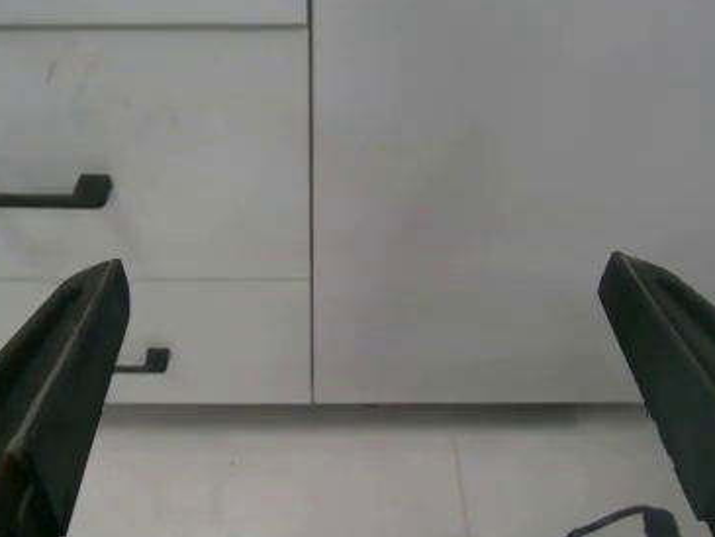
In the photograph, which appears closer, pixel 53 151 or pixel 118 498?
pixel 53 151

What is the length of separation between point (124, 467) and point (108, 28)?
56.3 cm

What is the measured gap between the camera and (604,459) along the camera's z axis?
80.7cm

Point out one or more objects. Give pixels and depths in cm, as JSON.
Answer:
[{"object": "white drawers", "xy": [32, 163], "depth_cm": 43.8}]

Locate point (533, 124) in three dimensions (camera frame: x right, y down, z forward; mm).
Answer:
(116, -95, 437)

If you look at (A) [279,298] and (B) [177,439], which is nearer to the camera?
(A) [279,298]

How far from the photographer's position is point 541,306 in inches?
23.49

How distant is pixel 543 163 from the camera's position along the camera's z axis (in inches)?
18.22

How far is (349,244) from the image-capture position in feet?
1.69

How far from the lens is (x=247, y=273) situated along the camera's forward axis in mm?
537

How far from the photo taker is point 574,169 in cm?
46.9

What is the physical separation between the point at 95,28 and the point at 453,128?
0.754ft

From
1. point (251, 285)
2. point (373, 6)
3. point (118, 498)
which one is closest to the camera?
point (373, 6)

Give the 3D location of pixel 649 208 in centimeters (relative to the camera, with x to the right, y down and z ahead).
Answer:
(22.2, -4.5, 50.5)

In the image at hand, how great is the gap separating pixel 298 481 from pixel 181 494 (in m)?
0.14

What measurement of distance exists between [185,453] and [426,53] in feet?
1.91

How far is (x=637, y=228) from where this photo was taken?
0.52 m

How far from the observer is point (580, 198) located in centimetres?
49.2
